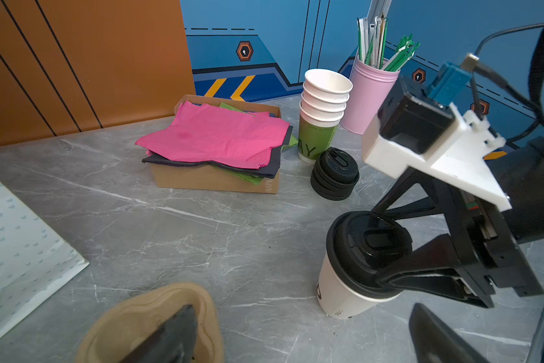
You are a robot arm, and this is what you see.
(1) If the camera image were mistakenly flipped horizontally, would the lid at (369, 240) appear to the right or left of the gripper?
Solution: left
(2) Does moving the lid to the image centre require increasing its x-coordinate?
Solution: no
